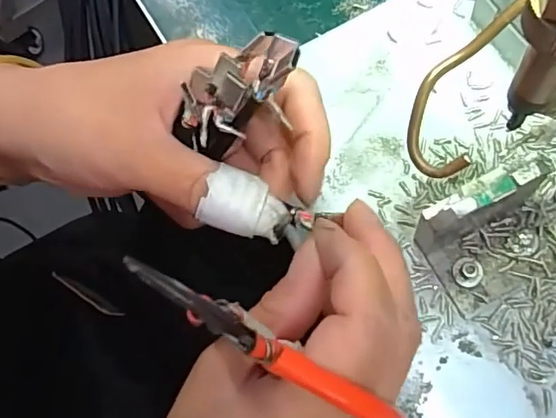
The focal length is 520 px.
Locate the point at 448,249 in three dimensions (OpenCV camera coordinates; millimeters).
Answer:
(73, 17, 217)

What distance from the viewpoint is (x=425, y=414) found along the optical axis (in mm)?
202

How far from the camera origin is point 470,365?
0.20 meters

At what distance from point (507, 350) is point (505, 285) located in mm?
26

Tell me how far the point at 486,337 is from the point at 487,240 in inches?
1.57

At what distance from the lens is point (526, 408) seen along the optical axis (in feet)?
0.64

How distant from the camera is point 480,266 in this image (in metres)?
0.21

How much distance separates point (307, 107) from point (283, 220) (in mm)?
40

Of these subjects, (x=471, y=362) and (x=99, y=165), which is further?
(x=471, y=362)

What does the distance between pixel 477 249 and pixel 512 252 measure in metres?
0.01

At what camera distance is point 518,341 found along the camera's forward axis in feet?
0.67

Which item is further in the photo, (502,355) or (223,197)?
(502,355)

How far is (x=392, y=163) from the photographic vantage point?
23.7cm

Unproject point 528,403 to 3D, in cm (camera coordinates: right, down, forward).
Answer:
(9.7, 7.5, 19.6)

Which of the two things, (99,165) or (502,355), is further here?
(502,355)

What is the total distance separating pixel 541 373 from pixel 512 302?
29 mm

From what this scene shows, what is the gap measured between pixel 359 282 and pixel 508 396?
0.332ft

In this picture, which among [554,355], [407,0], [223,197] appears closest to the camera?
[223,197]

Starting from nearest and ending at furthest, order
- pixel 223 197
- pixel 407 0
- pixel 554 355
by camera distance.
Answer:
pixel 223 197 < pixel 554 355 < pixel 407 0

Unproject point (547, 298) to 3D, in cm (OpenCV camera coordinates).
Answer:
(11.1, 3.7, 20.5)

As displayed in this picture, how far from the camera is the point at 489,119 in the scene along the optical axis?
235 mm

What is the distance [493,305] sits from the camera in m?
0.21

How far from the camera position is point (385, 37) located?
25.7 centimetres
